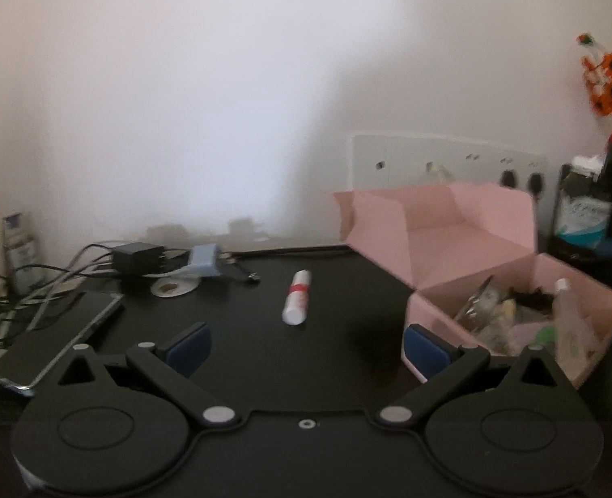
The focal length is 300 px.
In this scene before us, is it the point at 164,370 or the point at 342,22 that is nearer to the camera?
the point at 164,370

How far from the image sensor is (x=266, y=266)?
367 mm

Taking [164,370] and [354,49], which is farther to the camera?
[354,49]

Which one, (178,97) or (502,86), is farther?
(502,86)

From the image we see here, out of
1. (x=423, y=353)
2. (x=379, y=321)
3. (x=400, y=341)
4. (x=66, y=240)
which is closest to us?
(x=423, y=353)

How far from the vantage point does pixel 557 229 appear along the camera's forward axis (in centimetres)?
36.3

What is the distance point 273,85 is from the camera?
367 mm

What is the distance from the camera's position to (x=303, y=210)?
429mm

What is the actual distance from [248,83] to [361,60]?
0.163 metres

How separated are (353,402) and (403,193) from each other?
0.223m

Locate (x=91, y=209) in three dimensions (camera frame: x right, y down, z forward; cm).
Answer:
(-33.2, -6.2, 38.0)

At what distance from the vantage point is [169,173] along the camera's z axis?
0.386m

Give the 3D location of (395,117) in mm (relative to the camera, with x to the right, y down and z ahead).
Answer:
(130, -192, 400)

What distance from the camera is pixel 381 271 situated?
1.133 feet

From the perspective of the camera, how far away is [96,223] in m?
0.389

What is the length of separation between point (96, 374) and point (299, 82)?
1.331ft

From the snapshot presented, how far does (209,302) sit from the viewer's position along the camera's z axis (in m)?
0.288

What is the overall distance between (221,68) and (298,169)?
0.597ft

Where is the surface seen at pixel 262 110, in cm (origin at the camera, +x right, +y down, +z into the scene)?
(-5.9, -18.7, 37.7)

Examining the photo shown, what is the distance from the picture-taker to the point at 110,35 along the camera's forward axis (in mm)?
295

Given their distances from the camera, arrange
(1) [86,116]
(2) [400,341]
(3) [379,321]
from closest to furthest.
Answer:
(2) [400,341] < (3) [379,321] < (1) [86,116]

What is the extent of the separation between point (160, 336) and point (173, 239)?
0.214 m

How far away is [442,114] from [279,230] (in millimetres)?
312
